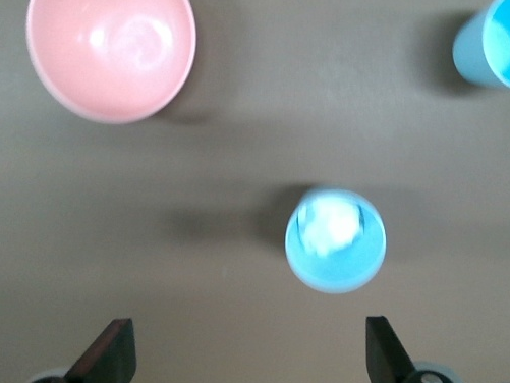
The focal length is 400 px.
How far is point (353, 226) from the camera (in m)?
0.347
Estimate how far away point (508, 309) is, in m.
0.389
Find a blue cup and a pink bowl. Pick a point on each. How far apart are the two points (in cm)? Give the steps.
Blue cup: pixel (334, 242), depth ≈ 35.1 cm
Pink bowl: pixel (110, 24), depth ≈ 34.1 cm
Offset across the image ≈ 27.4 cm
Depth offset = 35.1 − 34.1 = 1.0 cm
Total distance = √(offset across the image² + depth offset²) = √(27.4² + 1.0²) = 27.4 cm
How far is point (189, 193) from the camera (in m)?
0.382
